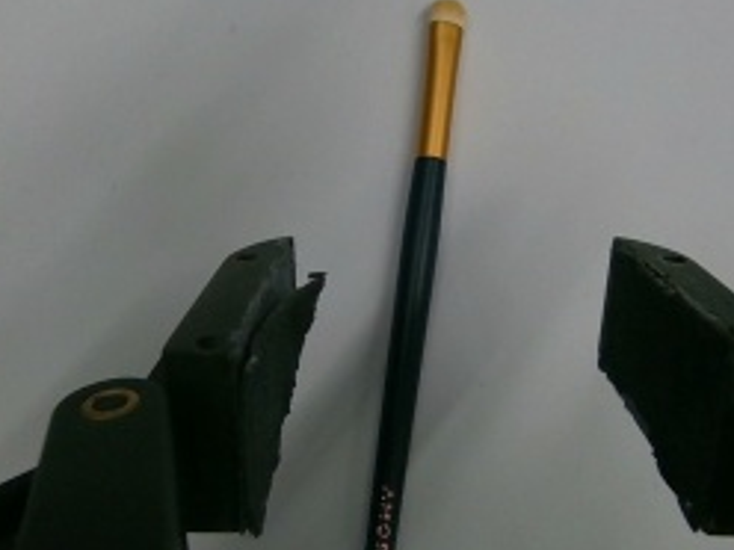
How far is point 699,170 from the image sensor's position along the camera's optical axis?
0.497 ft

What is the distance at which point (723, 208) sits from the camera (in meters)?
0.150

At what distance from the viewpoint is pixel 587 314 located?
0.477ft

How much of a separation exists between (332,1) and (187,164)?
0.055 m

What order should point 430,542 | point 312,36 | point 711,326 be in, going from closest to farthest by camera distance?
point 711,326
point 430,542
point 312,36

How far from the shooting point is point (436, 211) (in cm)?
14.6

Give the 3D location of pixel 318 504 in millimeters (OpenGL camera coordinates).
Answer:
(-10, -48, -138)

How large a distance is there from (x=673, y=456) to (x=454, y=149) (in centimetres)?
9.2

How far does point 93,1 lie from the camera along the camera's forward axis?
159mm

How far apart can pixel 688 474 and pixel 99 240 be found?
12.7 cm

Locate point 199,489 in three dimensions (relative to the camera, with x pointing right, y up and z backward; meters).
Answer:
(-0.019, -0.024, -0.074)

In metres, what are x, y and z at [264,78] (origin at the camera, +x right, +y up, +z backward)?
(-0.025, 0.048, -0.155)

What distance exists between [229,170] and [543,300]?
7.9 cm

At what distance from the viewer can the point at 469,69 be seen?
0.511 feet

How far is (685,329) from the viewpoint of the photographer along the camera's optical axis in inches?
3.03

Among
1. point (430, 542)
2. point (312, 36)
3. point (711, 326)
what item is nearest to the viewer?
point (711, 326)

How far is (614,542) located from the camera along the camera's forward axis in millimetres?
137

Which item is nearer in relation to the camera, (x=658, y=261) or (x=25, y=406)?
(x=658, y=261)

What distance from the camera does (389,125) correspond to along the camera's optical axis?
15.3 centimetres

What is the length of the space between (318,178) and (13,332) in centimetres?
7.5

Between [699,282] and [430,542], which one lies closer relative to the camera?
[699,282]

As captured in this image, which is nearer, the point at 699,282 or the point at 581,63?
the point at 699,282

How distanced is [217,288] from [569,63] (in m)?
0.113
